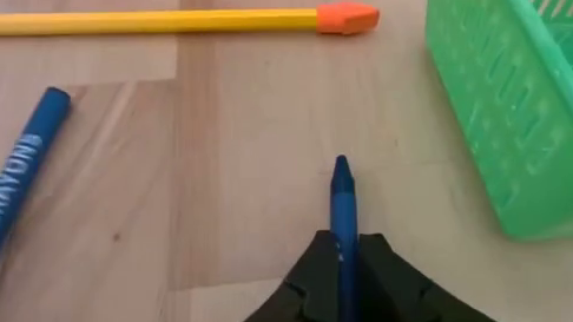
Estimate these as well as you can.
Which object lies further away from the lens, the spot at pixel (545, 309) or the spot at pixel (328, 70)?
The spot at pixel (328, 70)
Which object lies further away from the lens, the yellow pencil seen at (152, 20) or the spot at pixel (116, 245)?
The yellow pencil seen at (152, 20)
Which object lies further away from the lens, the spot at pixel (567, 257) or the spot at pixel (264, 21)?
The spot at pixel (264, 21)
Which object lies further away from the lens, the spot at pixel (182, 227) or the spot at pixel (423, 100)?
The spot at pixel (423, 100)
